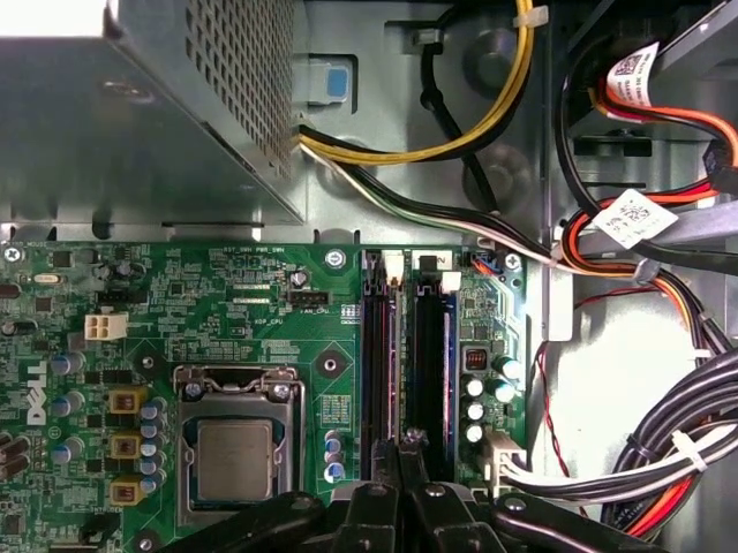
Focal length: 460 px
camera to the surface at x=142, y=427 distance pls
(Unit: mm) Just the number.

179

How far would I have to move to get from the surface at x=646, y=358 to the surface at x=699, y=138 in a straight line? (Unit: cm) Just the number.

9.7

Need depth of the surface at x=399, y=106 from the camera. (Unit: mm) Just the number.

200

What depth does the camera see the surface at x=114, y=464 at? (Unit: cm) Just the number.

18.7

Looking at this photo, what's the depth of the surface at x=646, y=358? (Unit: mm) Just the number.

205

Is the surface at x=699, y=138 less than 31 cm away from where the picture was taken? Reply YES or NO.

YES

